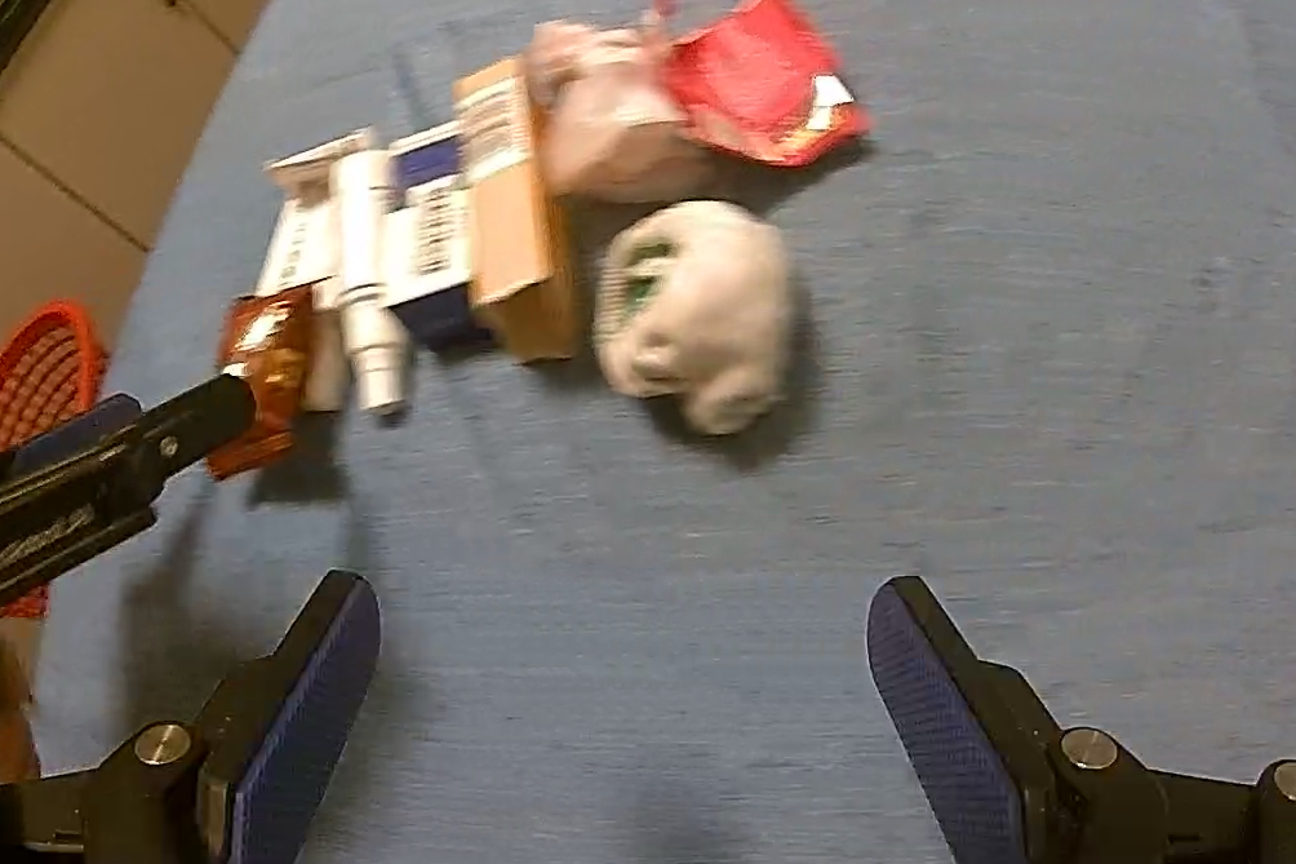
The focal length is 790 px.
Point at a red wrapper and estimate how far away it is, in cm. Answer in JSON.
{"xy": [762, 89], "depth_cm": 26.9}
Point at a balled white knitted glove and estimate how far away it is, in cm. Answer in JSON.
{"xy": [697, 305], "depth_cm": 19.5}
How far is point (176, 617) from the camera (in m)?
0.278
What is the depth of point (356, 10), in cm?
42.1
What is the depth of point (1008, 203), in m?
0.233
